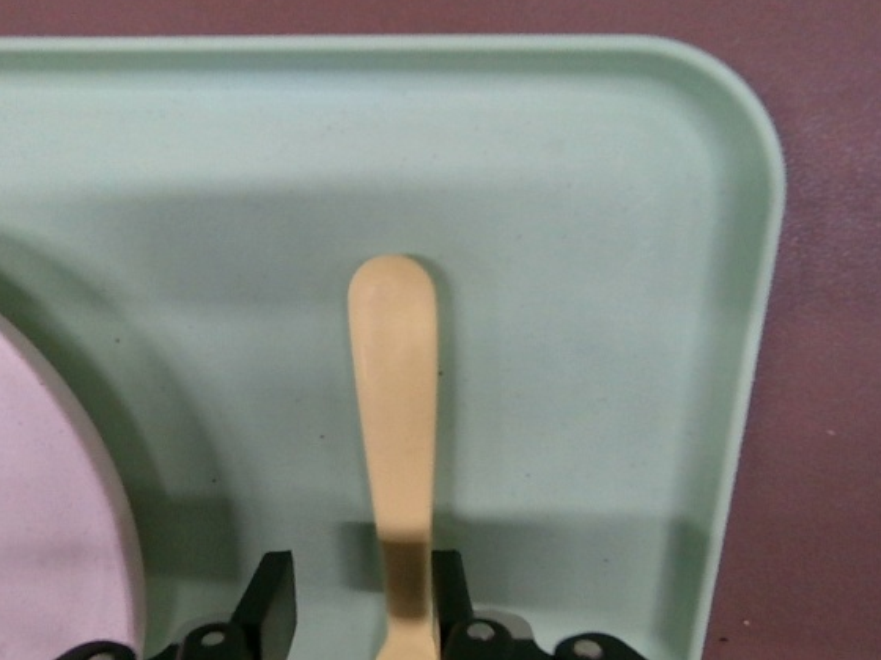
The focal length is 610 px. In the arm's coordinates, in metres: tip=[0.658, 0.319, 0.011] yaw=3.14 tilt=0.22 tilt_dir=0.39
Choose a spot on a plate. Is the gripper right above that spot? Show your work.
Plate: at (18, 555)
Spot straight below the gripper: (369, 566)
Offset right in the picture ~ -0.113 m
Offset up in the picture ~ -0.004 m
Picture right, in the arm's axes = (cos(yaw), sin(yaw)) = (cos(3.14), sin(3.14)) = (-1.000, 0.002)
Picture up, in the arm's axes = (-sin(yaw), cos(yaw)) = (-0.002, -1.000)
Move = offset right * picture right + offset up * picture up = -0.113 * (-1.000, 0.002) + (-0.004) * (-0.002, -1.000) = (0.113, 0.004) m
New position = tip + move = (0.658, 0.319) + (0.113, 0.004) = (0.771, 0.323) m
Length of the move = sqrt(0.113**2 + 0.004**2) = 0.113 m
Lined up (within 0.02 m)? 0.113 >= 0.02, so no
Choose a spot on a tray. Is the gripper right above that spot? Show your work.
Tray: at (169, 206)
Spot straight below the gripper: (369, 566)
Offset right in the picture ~ -0.052 m
Offset up in the picture ~ 0.101 m
Picture right, in the arm's axes = (cos(yaw), sin(yaw)) = (cos(3.14), sin(3.14)) = (-1.000, 0.002)
Picture up, in the arm's axes = (-sin(yaw), cos(yaw)) = (-0.002, -1.000)
Move = offset right * picture right + offset up * picture up = -0.052 * (-1.000, 0.002) + 0.101 * (-0.002, -1.000) = (0.052, -0.101) m
New position = tip + move = (0.658, 0.319) + (0.052, -0.101) = (0.710, 0.218) m
Length of the move = sqrt(0.052**2 + (-0.101)**2) = 0.114 m
Lined up (within 0.02 m)? 0.114 >= 0.02, so no
